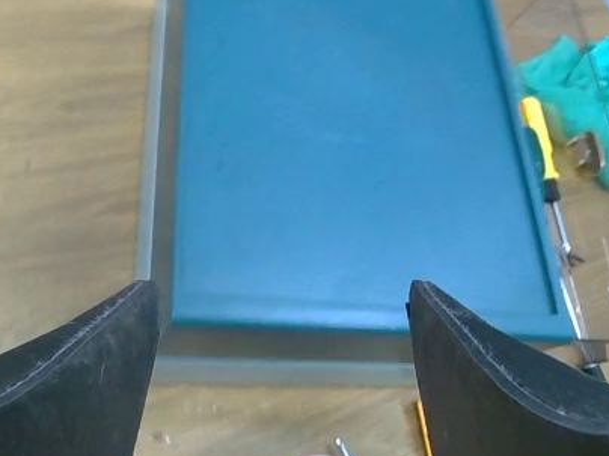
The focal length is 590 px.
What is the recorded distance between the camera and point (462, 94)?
38.9 centimetres

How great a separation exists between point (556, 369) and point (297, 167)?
0.776 feet

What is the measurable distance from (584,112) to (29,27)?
0.455 metres

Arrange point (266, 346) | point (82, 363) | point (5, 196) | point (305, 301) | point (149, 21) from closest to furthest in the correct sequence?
point (82, 363), point (305, 301), point (266, 346), point (5, 196), point (149, 21)

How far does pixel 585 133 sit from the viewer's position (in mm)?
471

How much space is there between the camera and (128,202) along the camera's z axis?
1.456 ft

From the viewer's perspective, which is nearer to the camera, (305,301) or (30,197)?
(305,301)

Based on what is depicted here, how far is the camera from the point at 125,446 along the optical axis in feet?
0.407

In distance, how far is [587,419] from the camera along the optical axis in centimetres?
6.6

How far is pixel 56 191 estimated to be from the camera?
426 millimetres

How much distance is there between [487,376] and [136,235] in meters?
0.379

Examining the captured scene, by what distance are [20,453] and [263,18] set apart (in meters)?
0.311

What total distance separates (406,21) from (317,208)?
0.546 feet

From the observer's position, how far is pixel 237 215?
0.955ft

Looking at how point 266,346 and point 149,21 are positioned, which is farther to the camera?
point 149,21

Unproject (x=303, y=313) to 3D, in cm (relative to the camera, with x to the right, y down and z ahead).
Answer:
(0.0, 4.1, 28.3)

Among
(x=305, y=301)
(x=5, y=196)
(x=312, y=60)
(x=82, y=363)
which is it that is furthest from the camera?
(x=5, y=196)

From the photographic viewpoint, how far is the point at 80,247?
0.417 metres

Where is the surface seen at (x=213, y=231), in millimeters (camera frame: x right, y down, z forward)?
(-44, 1, 283)

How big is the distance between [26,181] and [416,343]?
14.31 inches

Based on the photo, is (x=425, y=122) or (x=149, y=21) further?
(x=149, y=21)

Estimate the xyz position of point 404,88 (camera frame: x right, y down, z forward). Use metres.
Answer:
(0.063, -0.088, 0.370)

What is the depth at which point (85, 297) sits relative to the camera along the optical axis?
0.405 meters
